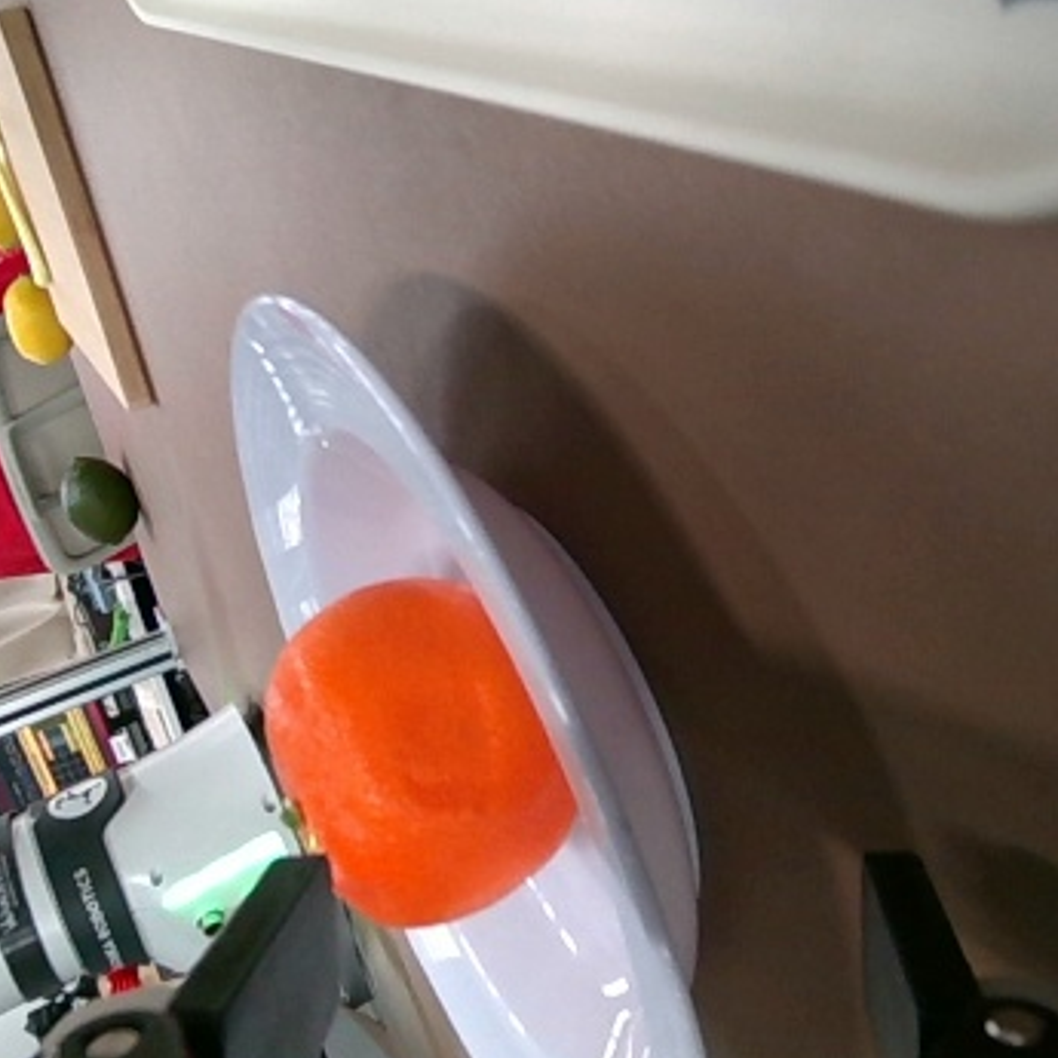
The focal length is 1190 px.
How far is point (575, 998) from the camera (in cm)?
27.8
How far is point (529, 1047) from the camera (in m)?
0.29
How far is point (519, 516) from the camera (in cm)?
23.8
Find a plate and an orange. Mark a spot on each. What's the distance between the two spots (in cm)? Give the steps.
Plate: pixel (562, 979), depth: about 28.4 cm
Orange: pixel (406, 734), depth: about 21.4 cm
Offset across the image: about 7.8 cm
Depth offset = 28.4 - 21.4 = 7.0 cm
Straight-line distance = sqrt(offset across the image^2 + depth offset^2) = sqrt(7.8^2 + 7.0^2) = 10.5 cm
